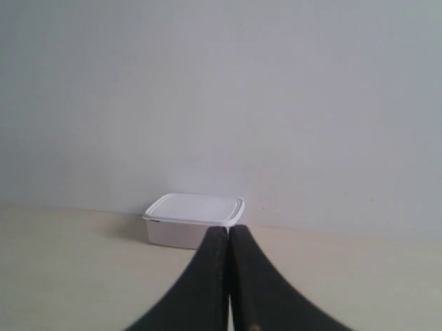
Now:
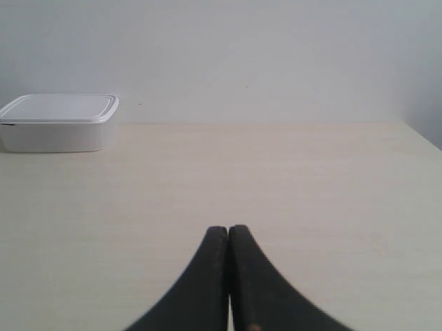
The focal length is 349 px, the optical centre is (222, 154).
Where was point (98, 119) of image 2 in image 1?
[228, 222]
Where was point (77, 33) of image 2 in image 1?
[217, 146]
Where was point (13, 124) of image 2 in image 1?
[159, 221]
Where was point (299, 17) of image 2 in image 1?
[430, 134]
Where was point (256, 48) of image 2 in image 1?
[383, 162]
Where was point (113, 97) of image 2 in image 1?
[240, 200]
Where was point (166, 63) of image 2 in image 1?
[290, 172]
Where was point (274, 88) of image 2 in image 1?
[404, 202]
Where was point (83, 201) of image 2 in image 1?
hidden
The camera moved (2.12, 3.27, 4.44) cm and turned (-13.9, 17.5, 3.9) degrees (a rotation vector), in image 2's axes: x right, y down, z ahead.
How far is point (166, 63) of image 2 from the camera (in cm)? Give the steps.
In image 1: (290, 172)
Lens distortion: small
With the camera's turn undone = (290, 172) rotated by (13.9, -17.5, -3.9) degrees = (180, 85)
Shift in y = 85 - 63 = 22 px
Pixels from centre = 85 - 154 = -69 px
Depth = (focal length * move down - pixels from centre * move ahead) / shift = (349 * 3.27 - (-69) * 4.44) / 22 = (1141.23 - (-306.36)) / 22 = 1447.59 / 22 = 65.8 cm
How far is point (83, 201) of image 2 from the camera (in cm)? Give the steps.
In image 1: hidden, so can't triangulate
Depth by eye ≈ 47.7 cm
